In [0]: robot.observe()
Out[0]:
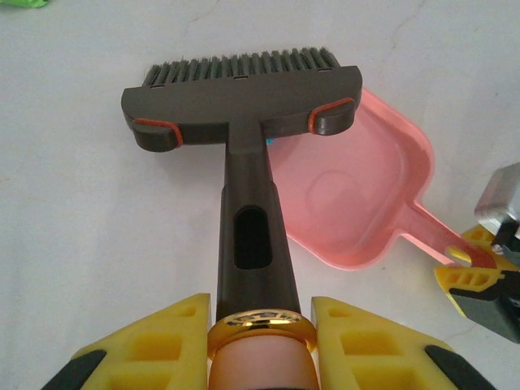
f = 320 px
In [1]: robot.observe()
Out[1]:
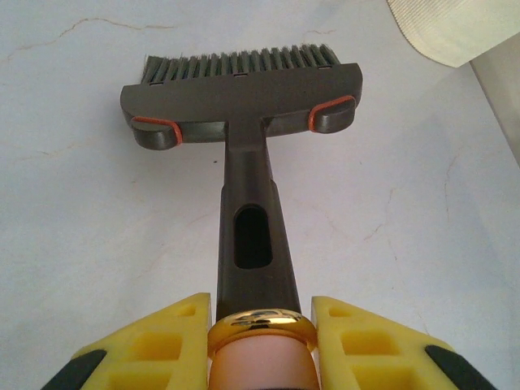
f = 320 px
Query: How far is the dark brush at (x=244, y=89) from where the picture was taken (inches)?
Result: Around 7.1in.
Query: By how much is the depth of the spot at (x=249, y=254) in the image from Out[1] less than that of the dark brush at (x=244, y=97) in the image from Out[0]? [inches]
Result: 2.9in.
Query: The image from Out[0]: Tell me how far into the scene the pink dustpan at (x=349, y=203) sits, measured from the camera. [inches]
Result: Around 10.9in.
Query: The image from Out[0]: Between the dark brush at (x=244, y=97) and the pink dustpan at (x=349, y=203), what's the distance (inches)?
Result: Around 5.8in.
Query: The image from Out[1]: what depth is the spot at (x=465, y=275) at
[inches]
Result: Around 14.5in.
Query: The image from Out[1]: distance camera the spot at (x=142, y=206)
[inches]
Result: Around 8.0in.
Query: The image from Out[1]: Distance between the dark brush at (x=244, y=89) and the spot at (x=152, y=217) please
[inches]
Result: Around 3.8in.
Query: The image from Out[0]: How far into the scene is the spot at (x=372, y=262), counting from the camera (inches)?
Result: Around 10.6in.
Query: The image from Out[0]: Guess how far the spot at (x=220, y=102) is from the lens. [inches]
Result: Around 6.8in.
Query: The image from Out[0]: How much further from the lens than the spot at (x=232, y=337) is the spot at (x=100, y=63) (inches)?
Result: Around 6.9in.
